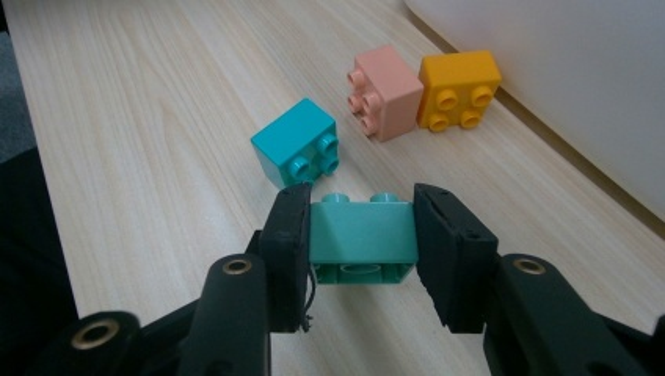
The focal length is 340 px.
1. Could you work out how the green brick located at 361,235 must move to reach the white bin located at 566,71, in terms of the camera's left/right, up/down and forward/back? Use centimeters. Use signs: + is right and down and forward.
(8.6, -6.0, 4.0)
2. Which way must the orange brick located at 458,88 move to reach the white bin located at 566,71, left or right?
right
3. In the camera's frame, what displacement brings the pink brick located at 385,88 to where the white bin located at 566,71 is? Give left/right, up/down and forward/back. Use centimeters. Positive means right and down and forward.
(7.1, -0.4, -1.3)
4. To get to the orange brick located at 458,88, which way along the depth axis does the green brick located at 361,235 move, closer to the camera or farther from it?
farther
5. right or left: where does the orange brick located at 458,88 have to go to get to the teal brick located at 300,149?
left
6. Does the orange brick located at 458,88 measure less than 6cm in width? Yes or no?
yes
